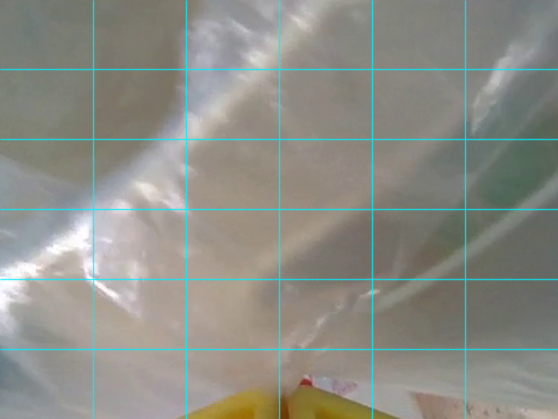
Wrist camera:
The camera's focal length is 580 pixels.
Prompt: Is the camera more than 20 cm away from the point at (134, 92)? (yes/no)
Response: Yes.

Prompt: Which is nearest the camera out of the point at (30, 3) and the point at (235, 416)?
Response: The point at (235, 416).

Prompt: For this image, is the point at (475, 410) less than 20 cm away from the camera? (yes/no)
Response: No.

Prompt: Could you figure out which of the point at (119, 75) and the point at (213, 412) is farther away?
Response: The point at (119, 75).

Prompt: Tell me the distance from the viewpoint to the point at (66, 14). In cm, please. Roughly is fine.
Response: 25 cm.

